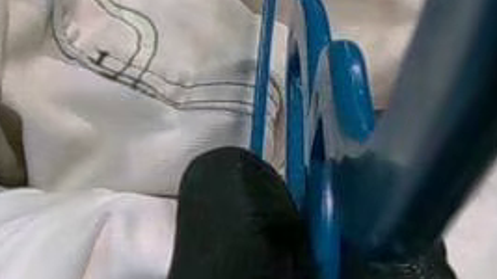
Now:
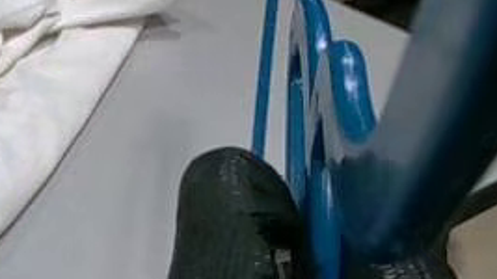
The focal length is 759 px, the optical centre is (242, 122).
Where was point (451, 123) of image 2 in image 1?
on the gripper
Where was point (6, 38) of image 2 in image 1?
hidden
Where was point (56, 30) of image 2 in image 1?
hidden
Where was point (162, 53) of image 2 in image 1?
out of view
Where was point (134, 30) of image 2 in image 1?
out of view
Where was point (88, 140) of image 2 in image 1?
out of view
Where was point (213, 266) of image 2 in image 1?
on the gripper
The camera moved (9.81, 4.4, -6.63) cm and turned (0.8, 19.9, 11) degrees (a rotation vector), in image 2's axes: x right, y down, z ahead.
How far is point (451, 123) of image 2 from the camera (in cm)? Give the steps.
Same point in image 1: it moves with the camera, so can't triangulate
Depth ~ 5.5 cm
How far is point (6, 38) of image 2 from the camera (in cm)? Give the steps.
Same point in image 1: hidden, so can't triangulate
Depth ~ 43.6 cm
